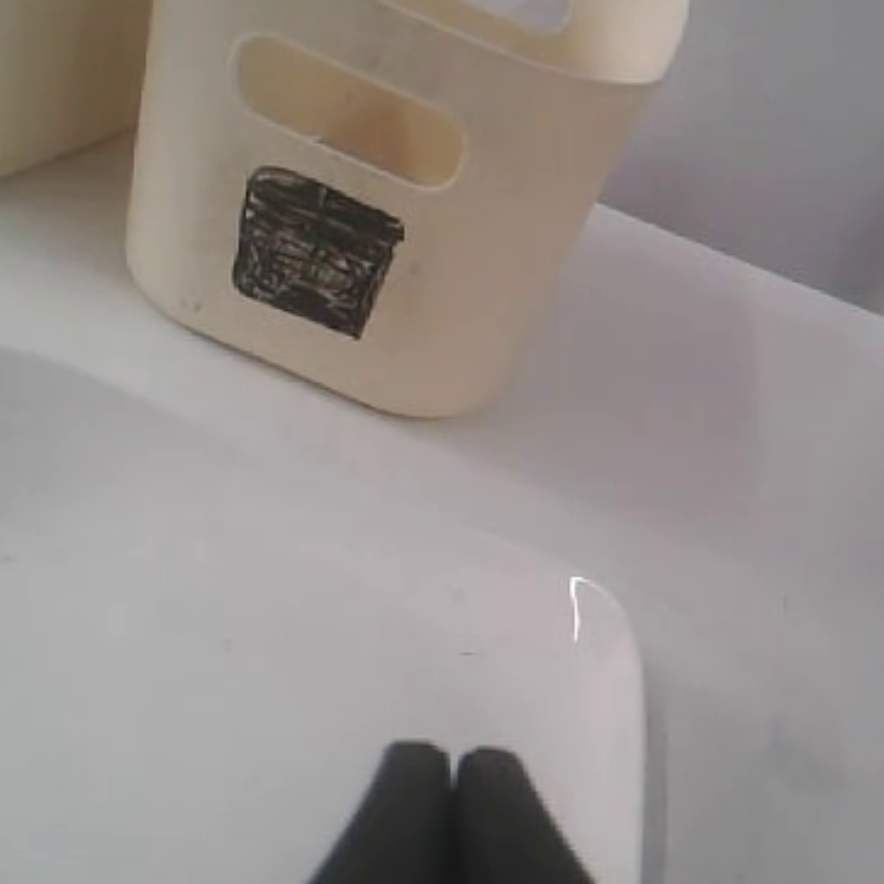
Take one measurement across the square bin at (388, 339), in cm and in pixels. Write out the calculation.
Actual size ≈ 17.4 cm
Edge pixels: (130, 196), (597, 196)
Apparent size = 597 − 130 = 467 px
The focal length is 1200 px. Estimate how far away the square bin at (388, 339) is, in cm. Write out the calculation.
Depth = focal length × actual size ÷ apparent size = 1200 × 17.4 ÷ 467 = 44.7 cm
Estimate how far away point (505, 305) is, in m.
0.438
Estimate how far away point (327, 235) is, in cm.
42.1
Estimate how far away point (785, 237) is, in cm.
75.8
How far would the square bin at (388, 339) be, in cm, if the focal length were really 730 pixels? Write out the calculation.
Depth = focal length × actual size ÷ apparent size = 730 × 17.4 ÷ 467 = 27.2 cm
